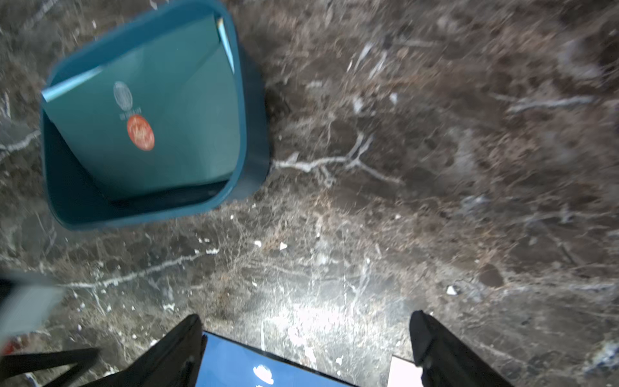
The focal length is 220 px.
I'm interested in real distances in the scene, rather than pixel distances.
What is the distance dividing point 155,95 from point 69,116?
115 mm

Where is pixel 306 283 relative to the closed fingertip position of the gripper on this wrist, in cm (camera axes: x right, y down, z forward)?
(0.0, 2.7, 11.7)

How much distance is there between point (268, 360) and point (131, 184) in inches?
8.99

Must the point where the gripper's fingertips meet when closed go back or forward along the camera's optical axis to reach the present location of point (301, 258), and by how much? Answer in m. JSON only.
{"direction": "forward", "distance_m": 0.118}

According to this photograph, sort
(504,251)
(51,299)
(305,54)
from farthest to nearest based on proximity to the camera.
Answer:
(51,299) → (305,54) → (504,251)

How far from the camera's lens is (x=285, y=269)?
8.59 inches

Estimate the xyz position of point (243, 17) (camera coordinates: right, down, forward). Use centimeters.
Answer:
(-6.8, -18.3, 23.5)

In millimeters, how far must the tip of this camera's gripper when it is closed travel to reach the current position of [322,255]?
113

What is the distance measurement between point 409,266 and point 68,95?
13.89 inches

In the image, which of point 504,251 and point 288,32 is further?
point 288,32

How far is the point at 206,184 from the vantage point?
22.2 centimetres

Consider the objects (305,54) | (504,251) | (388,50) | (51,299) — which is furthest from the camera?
(51,299)

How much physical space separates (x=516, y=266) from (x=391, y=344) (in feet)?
0.372

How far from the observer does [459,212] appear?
0.176 m

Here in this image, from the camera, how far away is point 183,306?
254 mm

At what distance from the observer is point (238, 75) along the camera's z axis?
0.159 m

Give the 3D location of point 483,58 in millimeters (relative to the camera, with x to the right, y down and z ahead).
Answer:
(140, -103, 172)

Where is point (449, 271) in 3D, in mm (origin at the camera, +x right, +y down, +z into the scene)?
(117, 55, 177)

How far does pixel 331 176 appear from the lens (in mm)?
206

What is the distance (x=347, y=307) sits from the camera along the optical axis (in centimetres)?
20.0

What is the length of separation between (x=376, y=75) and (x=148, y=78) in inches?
7.77

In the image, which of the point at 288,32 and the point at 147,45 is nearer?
the point at 147,45

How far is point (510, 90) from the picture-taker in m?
0.166

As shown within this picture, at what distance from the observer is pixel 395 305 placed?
189 millimetres

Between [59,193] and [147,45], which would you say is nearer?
[147,45]

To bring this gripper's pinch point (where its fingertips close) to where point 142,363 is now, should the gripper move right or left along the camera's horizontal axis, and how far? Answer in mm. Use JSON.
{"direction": "left", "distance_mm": 50}

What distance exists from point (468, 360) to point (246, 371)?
235mm
